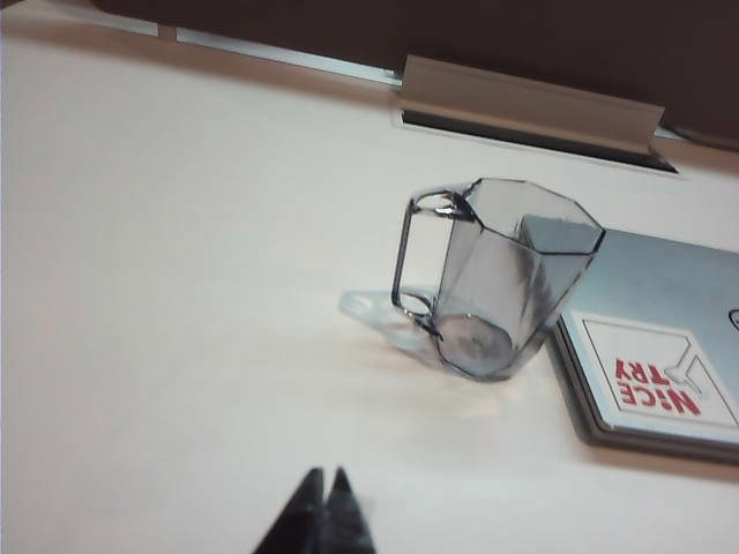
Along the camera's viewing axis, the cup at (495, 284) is 0.279 m out.
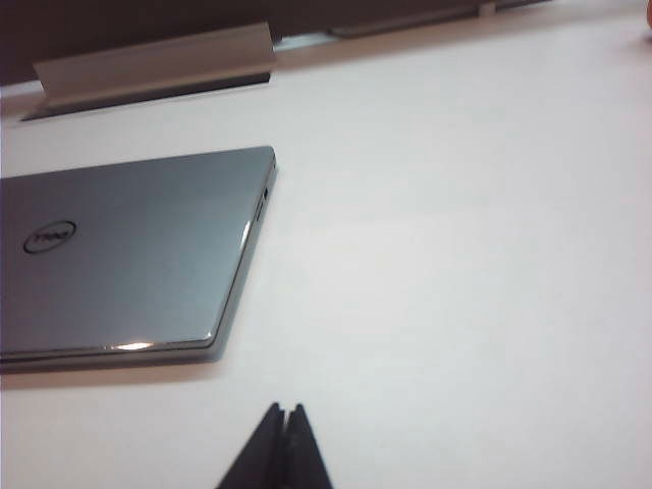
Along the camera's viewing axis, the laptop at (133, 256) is 0.325 m out.
